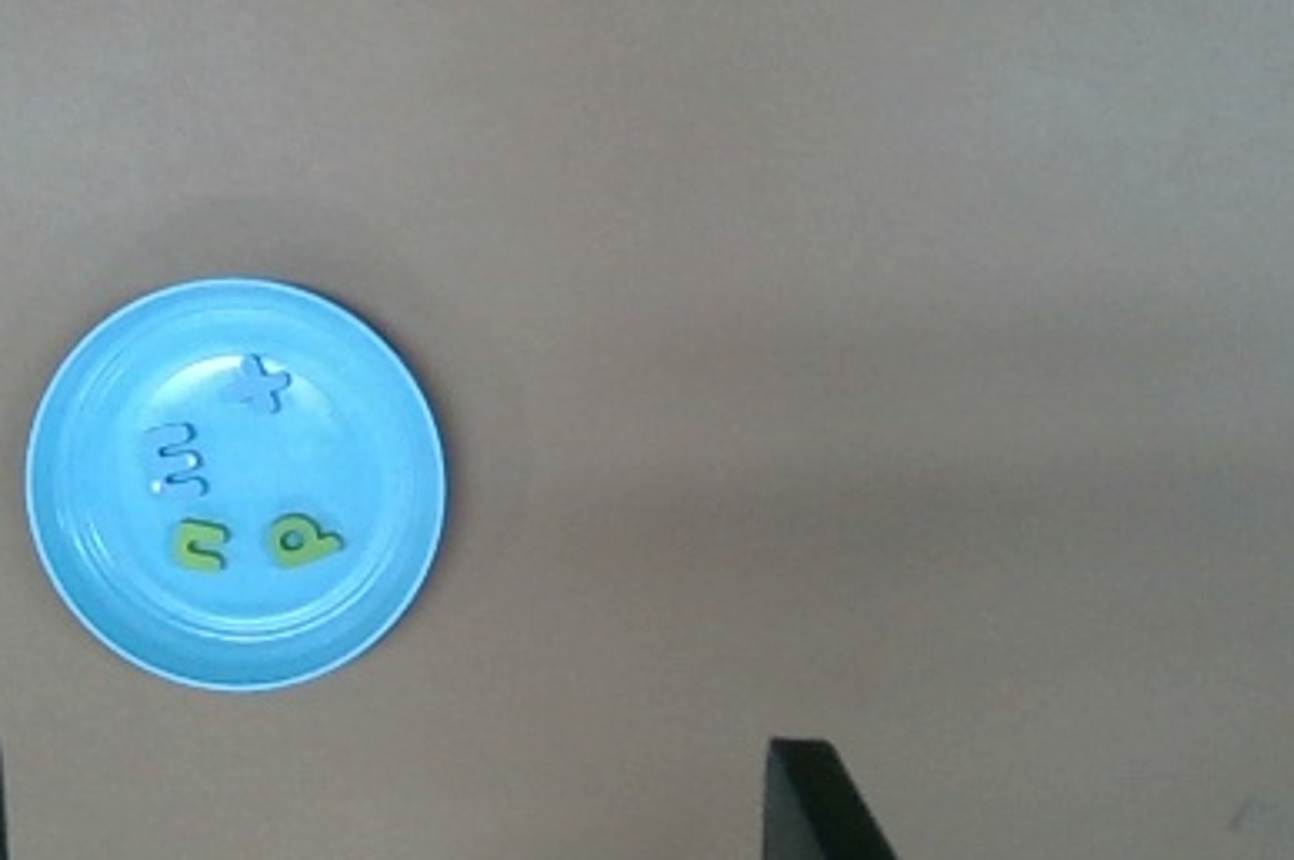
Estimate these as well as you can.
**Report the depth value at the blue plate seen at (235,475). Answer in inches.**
24.8 in

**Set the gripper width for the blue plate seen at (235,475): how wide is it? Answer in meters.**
0.198 m

